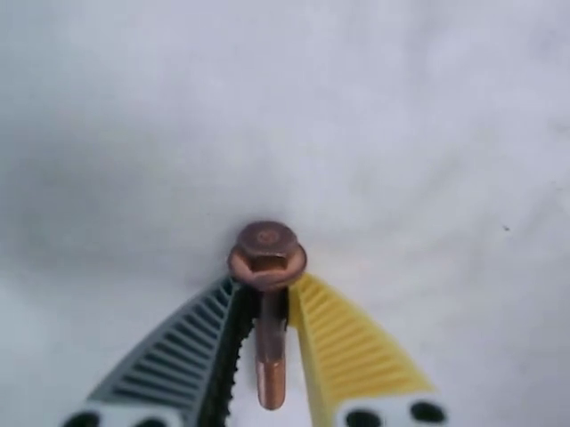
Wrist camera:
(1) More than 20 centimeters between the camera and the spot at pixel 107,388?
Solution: No
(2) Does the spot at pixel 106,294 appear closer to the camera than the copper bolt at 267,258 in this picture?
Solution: No
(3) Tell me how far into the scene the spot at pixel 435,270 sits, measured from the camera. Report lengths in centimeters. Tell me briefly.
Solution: About 12.1 centimeters.
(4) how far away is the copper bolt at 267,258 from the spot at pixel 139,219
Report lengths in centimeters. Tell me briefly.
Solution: Straight line: 3.8 centimeters.
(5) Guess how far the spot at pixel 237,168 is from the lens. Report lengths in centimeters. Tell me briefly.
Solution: It's about 10.5 centimeters away.
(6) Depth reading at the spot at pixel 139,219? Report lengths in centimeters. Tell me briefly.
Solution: Maybe 11.1 centimeters.
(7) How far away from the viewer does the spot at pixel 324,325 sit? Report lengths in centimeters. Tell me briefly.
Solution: Estimated at 10.0 centimeters.
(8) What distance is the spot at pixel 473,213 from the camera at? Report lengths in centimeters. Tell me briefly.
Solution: The spot at pixel 473,213 sits about 11.2 centimeters away.
